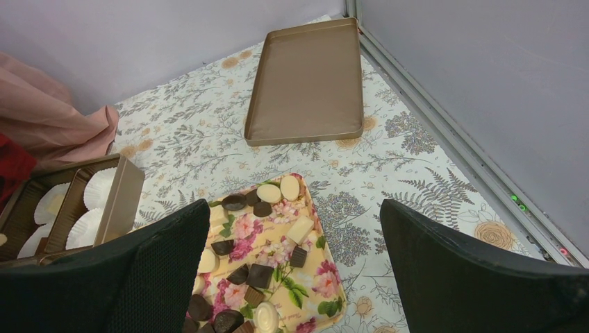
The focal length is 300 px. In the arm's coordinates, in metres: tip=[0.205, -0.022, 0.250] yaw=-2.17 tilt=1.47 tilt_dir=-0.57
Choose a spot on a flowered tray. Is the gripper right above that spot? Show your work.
Flowered tray: at (305, 294)
Spot straight below the gripper: (342, 299)
Gap right in the picture ≈ -0.044 m
Gap up in the picture ≈ 0.008 m
Picture right, in the arm's axes = (cos(yaw), sin(yaw)) = (cos(-2.17), sin(-2.17)) = (-0.564, -0.826)
Picture up, in the arm's axes = (-sin(yaw), cos(yaw)) = (0.826, -0.564)
Move = gap right × picture right + gap up × picture up = -0.044 × (-0.564, -0.826) + 0.008 × (0.826, -0.564) = (0.031, 0.032) m
New position = tip + move = (0.205, -0.022) + (0.031, 0.032) = (0.236, 0.010) m
Distance to move = √(0.031² + 0.032²) = 0.045 m
Lined up (within 0.02 m)? 0.045 ≥ 0.02, so no
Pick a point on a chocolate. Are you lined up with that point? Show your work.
Chocolate: at (260, 272)
Spot straight below the gripper: (342, 299)
Gap right in the picture ≈ -0.097 m
Gap up in the picture ≈ 0.033 m
Picture right, in the arm's axes = (cos(yaw), sin(yaw)) = (cos(-2.17), sin(-2.17)) = (-0.564, -0.826)
Picture up, in the arm's axes = (-sin(yaw), cos(yaw)) = (0.826, -0.564)
Move = gap right × picture right + gap up × picture up = -0.097 × (-0.564, -0.826) + 0.033 × (0.826, -0.564) = (0.082, 0.062) m
New position = tip + move = (0.205, -0.022) + (0.082, 0.062) = (0.287, 0.040) m
Distance to move = √(0.082² + 0.062²) = 0.103 m
Lined up (within 0.02 m)? 0.103 ≥ 0.02, so no
